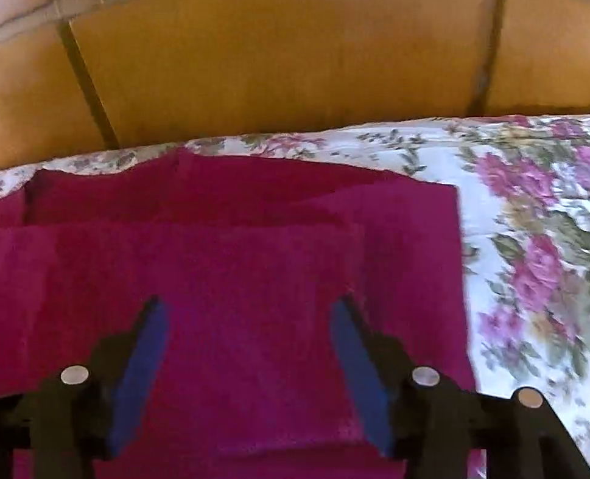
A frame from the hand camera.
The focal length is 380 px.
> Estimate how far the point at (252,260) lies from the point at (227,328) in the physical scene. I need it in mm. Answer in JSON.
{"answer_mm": 33}
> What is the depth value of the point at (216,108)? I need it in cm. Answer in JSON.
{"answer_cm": 33.3}
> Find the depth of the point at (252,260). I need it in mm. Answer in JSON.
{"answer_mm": 172}
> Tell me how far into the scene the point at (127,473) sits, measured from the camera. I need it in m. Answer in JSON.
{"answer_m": 0.129}
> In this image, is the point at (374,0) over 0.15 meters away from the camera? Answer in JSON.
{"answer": true}
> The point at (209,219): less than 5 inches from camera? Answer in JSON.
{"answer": false}
